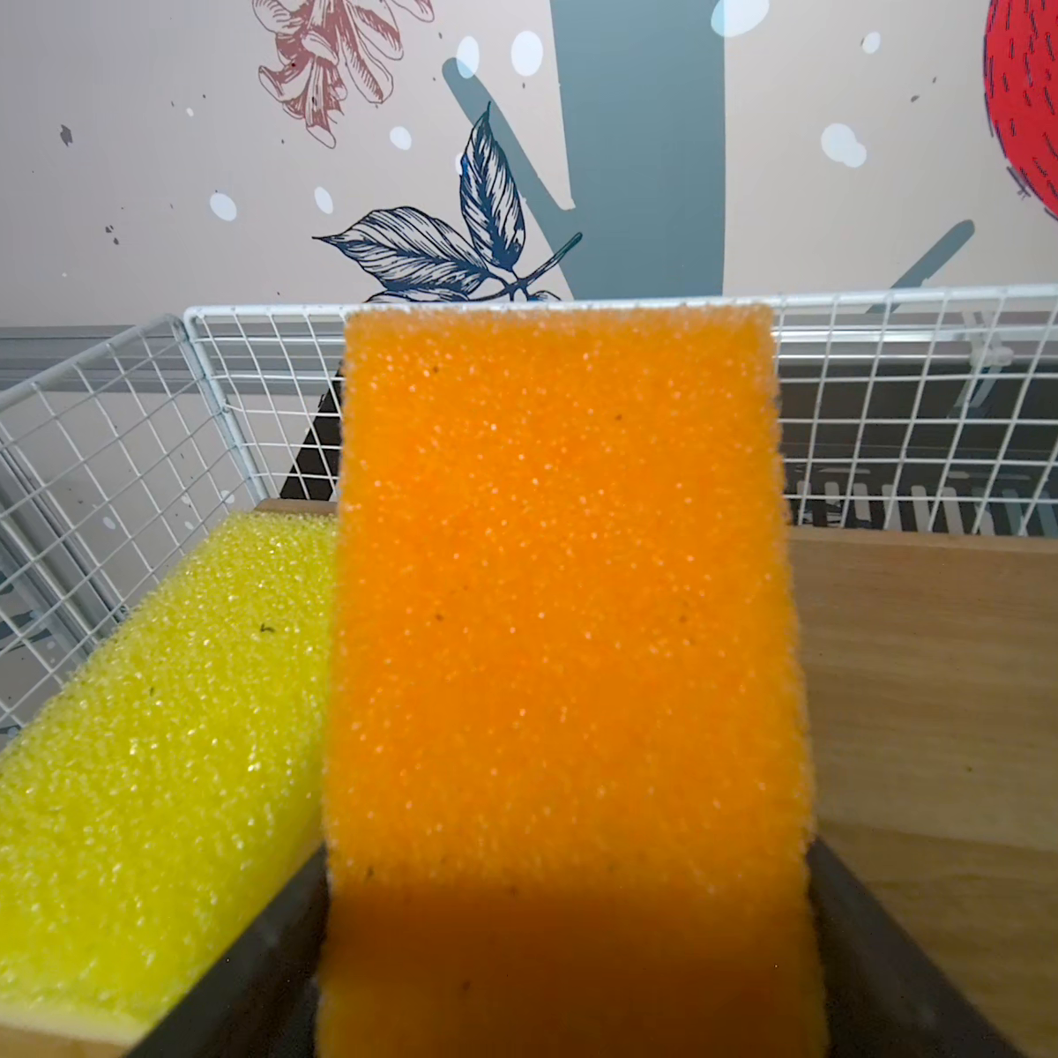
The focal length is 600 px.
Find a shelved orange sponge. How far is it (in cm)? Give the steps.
Pixel: (569, 773)
Endpoints: (334, 683), (800, 681)
Apparent span = √((800 − 334)² + (683 − 681)²) = 466 px
True span ≈ 6.1 cm
Depth = focal length × true span ÷ apparent span = 600 × 6.1 ÷ 466 = 7.9 cm
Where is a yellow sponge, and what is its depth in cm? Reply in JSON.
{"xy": [134, 828], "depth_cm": 10.7}
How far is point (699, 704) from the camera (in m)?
0.078
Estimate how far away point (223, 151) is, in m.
0.357
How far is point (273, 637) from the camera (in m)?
0.142
